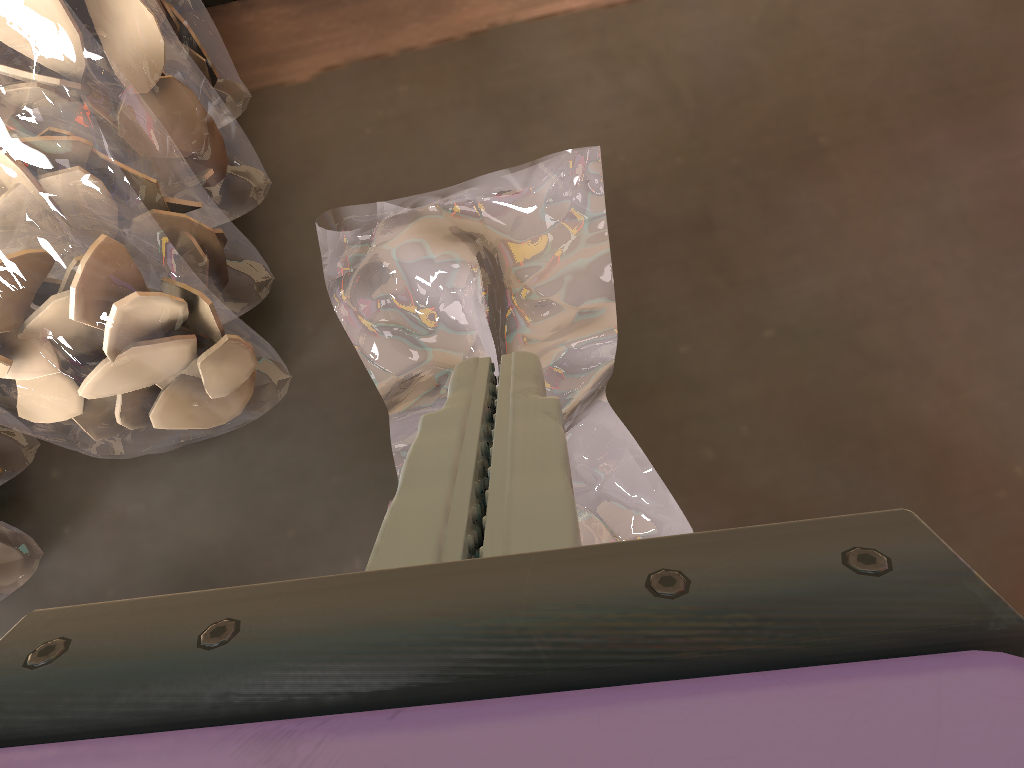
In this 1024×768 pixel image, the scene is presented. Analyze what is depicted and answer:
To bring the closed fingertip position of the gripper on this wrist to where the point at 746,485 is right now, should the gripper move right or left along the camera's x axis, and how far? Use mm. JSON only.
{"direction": "right", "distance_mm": 91}

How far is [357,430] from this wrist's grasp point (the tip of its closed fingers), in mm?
79

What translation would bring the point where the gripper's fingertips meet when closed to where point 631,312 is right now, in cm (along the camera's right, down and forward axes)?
(5.0, -3.1, 5.9)

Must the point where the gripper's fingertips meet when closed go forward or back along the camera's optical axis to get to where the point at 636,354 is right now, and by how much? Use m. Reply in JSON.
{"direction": "forward", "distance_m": 0.056}

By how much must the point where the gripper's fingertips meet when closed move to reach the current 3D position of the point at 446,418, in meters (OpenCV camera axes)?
(-0.012, 0.005, -0.044)

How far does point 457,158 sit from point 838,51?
0.555 feet

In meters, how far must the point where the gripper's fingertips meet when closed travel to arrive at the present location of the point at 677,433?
0.084

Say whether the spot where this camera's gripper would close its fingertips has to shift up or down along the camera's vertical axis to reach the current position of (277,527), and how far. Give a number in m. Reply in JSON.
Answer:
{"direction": "down", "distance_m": 0.051}

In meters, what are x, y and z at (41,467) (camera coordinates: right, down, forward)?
(-0.181, 0.032, 0.238)

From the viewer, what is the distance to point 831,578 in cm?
6.3

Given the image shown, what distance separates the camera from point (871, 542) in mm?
67

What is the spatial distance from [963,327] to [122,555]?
1.092ft

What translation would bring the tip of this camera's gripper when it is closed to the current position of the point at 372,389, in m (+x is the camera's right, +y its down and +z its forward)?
(-0.051, 0.000, 0.055)

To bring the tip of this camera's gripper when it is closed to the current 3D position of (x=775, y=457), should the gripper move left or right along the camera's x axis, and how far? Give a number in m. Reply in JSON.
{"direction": "right", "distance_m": 0.102}

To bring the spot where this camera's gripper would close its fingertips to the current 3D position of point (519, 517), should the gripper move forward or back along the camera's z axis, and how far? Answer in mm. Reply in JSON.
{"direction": "back", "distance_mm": 85}

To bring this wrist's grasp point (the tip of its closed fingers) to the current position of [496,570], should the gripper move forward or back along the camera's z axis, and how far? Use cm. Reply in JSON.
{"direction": "back", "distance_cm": 11.3}

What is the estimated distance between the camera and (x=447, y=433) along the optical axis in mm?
135

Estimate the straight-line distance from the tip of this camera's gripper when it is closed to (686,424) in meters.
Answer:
0.087

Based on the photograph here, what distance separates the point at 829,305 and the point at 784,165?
0.062 meters

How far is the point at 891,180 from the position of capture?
253 millimetres
